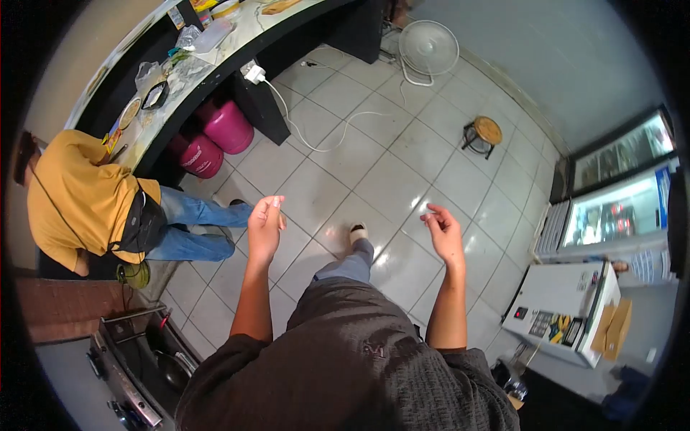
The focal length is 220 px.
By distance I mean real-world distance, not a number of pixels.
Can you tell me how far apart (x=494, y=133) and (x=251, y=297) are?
5.758ft

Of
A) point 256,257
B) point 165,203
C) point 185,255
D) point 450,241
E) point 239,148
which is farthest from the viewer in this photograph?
point 239,148

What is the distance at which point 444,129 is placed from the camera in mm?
1576

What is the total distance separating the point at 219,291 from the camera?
1339mm

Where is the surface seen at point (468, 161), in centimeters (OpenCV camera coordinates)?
(95.9, -48.4, 153.4)

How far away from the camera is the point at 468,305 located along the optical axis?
4.609 ft

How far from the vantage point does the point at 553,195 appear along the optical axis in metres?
1.425

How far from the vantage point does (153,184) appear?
0.646 meters

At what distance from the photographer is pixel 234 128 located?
1.279 metres

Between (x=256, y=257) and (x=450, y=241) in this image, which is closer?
(x=256, y=257)

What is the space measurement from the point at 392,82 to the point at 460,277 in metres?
1.796

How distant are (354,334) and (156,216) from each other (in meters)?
0.868

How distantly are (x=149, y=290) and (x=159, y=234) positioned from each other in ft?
3.802

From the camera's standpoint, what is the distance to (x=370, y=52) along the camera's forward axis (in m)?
1.622

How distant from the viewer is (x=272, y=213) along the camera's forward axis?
0.390 m

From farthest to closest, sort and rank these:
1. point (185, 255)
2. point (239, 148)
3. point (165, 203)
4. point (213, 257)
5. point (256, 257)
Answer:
point (239, 148) > point (213, 257) > point (185, 255) > point (165, 203) > point (256, 257)

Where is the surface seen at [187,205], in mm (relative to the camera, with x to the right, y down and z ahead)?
(-776, -79, 863)

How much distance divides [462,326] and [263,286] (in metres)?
0.402

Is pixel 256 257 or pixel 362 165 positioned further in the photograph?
pixel 362 165

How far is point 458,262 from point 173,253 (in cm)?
119.8

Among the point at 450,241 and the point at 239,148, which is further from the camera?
the point at 239,148

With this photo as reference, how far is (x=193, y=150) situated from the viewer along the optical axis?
115.3 cm

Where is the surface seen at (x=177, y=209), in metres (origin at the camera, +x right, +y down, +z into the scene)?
(-0.781, -0.058, 0.787)
